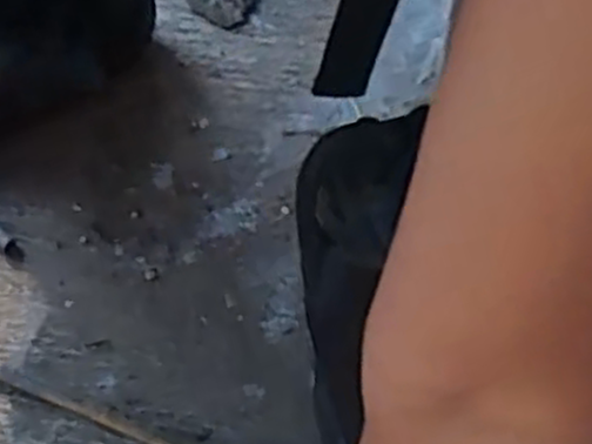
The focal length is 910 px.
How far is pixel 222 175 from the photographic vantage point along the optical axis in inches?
26.49

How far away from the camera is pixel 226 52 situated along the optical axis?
74.7 cm

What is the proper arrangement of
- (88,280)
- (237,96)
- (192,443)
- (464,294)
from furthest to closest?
(237,96) > (88,280) > (192,443) > (464,294)

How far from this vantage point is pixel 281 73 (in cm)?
74.1

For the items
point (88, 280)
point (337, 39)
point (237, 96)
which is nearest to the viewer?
point (337, 39)

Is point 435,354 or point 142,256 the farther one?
point 142,256

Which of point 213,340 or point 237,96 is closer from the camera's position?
point 213,340

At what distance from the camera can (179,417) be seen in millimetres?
554

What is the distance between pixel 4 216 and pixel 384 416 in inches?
16.31

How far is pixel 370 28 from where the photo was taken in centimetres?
39.3

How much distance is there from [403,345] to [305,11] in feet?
1.83

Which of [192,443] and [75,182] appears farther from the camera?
[75,182]

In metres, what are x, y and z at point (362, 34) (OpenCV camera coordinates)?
(0.027, -0.077, 0.396)

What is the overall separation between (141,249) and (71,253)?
0.05 metres

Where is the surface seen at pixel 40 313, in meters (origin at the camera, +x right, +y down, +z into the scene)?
(-0.168, 0.060, 0.585)

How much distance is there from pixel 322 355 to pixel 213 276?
4.62 inches

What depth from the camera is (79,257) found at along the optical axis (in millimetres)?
616

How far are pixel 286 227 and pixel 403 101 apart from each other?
0.17 metres

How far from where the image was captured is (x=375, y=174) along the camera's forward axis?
19.90 inches

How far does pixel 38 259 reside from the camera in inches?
23.98

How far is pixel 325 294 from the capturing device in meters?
0.54

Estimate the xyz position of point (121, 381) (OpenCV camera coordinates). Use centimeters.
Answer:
(-11.0, 10.0, 56.2)

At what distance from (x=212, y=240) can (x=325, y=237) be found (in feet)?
0.39
